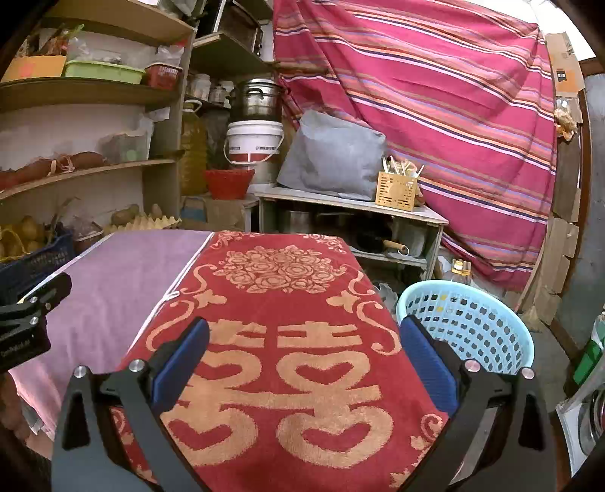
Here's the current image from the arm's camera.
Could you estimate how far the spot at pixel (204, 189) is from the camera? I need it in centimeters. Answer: roughly 109.6 centimeters
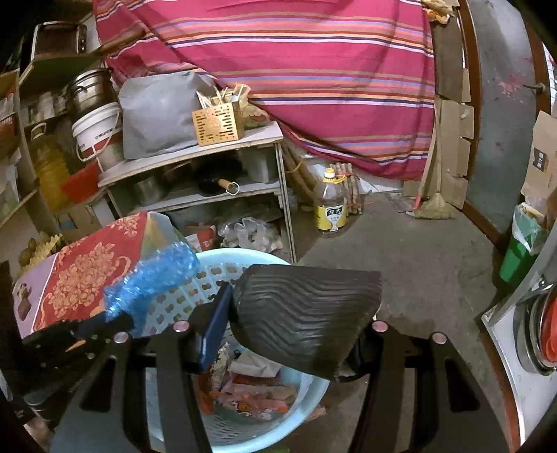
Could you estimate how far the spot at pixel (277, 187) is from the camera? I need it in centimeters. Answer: roughly 77.0 centimeters
